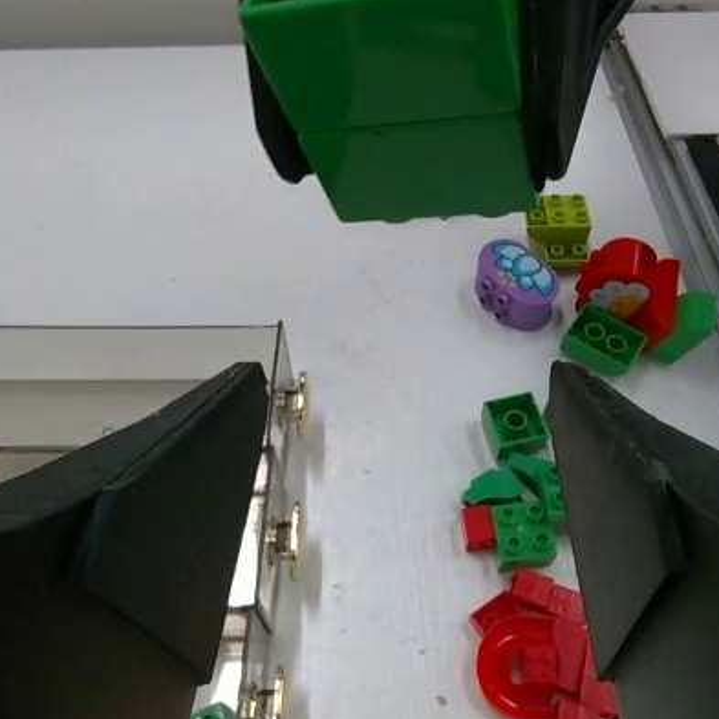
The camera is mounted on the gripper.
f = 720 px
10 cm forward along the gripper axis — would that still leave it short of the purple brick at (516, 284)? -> Yep
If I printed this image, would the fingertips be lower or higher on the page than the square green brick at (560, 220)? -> The fingertips are lower in the image.
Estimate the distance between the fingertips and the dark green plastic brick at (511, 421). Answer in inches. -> Roughly 12.0 in.
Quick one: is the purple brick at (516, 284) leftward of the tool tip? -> Nope
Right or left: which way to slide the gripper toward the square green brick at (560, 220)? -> That's right.
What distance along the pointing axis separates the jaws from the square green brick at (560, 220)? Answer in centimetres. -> Still 28.2 cm.
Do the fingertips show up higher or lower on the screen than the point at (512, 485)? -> The fingertips are higher in the camera image.
